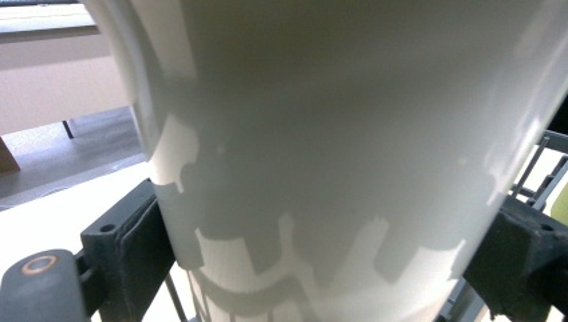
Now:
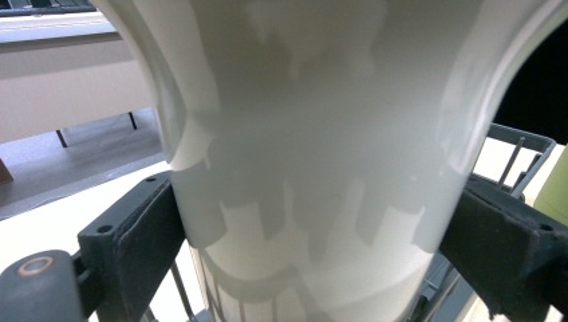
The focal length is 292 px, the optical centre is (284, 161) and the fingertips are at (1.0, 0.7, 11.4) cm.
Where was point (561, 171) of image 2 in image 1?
out of view
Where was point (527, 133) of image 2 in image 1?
[554, 133]
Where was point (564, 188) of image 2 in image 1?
out of view
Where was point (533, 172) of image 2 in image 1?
[561, 175]
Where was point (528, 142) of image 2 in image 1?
[553, 143]
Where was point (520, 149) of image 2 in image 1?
[543, 150]
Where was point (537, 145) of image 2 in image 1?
[564, 146]
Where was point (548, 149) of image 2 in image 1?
out of view
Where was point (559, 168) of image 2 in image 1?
out of view
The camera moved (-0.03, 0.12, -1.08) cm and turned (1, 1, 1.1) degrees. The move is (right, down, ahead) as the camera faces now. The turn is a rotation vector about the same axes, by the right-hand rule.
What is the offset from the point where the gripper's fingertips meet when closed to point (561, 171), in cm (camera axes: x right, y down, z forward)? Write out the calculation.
Match in image 1: out of view, so can't triangulate
Depth by eye ≈ 22.7 cm
Right of the camera ≈ 21.8 cm
Down from the camera ≈ 0.8 cm
Offset = (right, down, depth) − fingertips = (21.8, 0.8, 22.7) − (1.0, 0.7, 11.4) = (20.8, 0.1, 11.3) cm
Between the fingers? no
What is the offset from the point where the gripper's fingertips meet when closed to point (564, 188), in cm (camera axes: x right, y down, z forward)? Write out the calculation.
Match in image 1: out of view, so can't triangulate
Depth by eye ≈ 22.5 cm
Right of the camera ≈ 21.8 cm
Down from the camera ≈ 2.1 cm
Offset = (right, down, depth) − fingertips = (21.8, 2.1, 22.5) − (1.0, 0.7, 11.4) = (20.8, 1.4, 11.1) cm
Between the fingers? no
